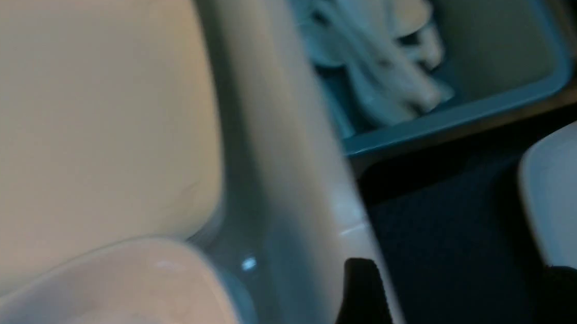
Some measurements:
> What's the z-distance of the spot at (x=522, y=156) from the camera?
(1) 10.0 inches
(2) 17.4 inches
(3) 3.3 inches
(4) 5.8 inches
(2)
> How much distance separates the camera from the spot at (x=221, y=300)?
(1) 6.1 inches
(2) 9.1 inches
(2)
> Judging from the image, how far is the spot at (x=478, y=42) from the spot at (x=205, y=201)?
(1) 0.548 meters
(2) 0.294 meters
(2)
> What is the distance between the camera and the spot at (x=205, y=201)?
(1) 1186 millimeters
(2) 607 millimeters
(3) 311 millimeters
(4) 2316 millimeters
(3)
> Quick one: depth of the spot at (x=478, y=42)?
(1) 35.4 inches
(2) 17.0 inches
(2)
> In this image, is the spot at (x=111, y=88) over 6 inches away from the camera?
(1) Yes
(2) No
(1)
